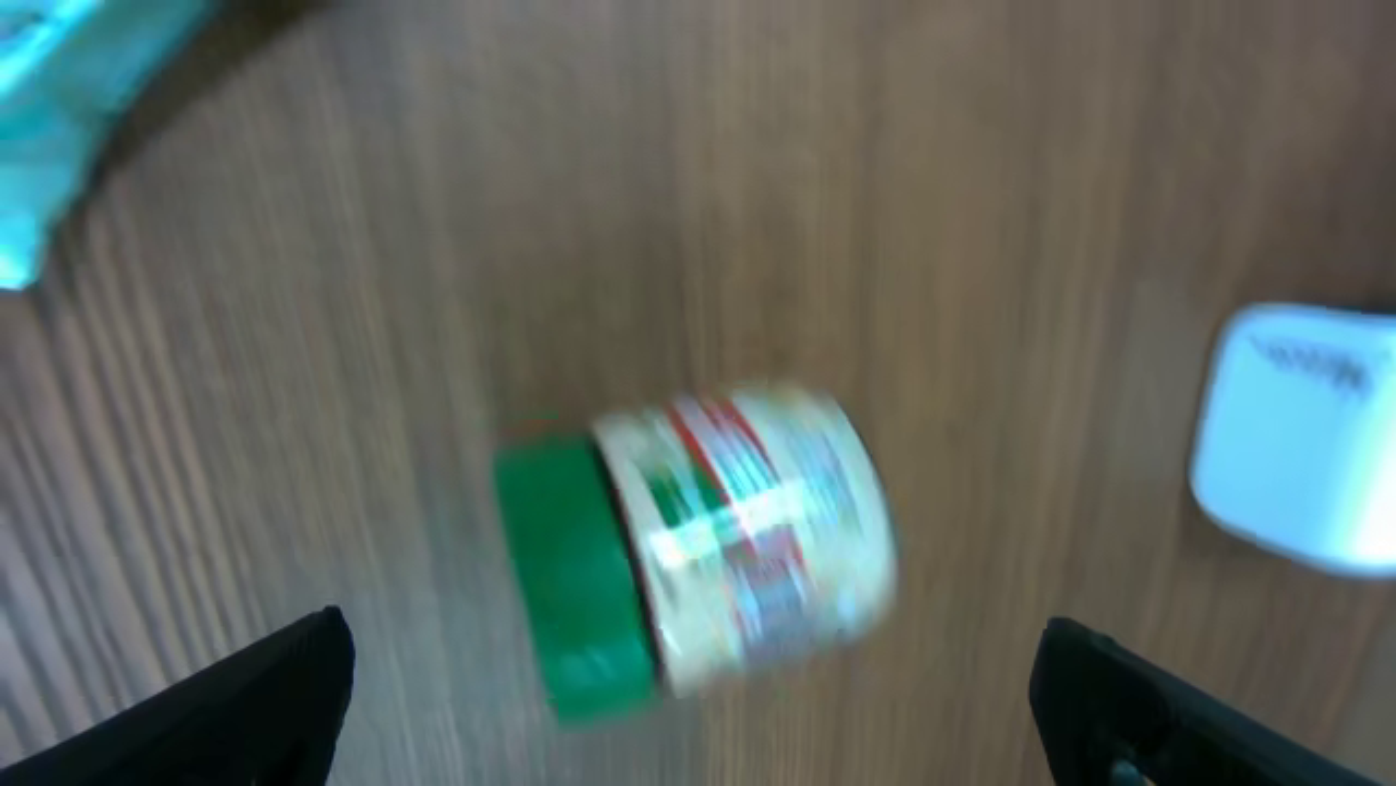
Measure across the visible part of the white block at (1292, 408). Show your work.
Actual size ≈ 9.2 cm
Endpoints: (1292, 304), (1292, 557)
Size in the image = 557 - 304 = 253 px
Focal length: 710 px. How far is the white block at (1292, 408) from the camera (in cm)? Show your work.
Depth = focal length · actual size / size in the image = 710 · 9.2 / 253 = 25.8 cm
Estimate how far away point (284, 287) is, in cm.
16.4
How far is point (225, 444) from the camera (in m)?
0.171
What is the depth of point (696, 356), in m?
0.203
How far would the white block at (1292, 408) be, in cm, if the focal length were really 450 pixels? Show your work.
Depth = focal length · actual size / size in the image = 450 · 9.2 / 253 = 16.4 cm
